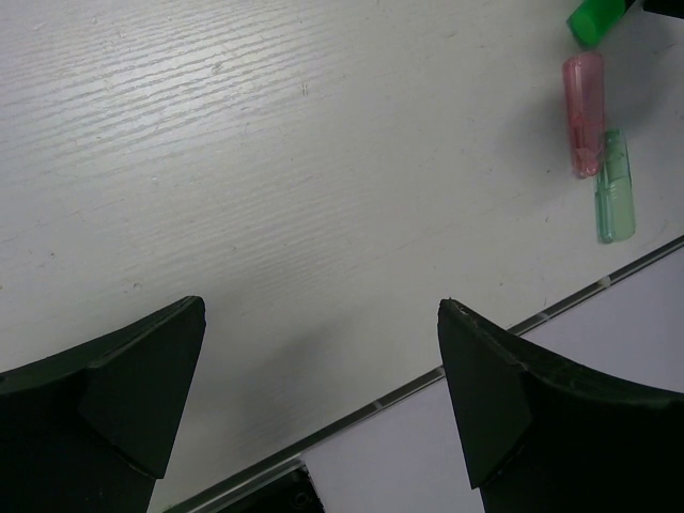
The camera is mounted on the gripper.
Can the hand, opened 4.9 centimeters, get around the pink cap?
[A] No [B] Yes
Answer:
B
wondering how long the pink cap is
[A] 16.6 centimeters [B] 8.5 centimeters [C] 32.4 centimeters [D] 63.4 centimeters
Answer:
B
